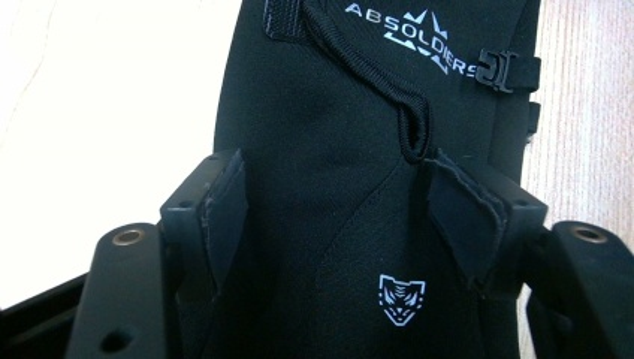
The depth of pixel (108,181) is 0.11 m.
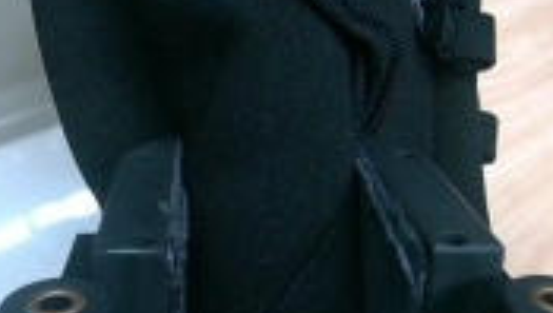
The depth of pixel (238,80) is 0.09 m.
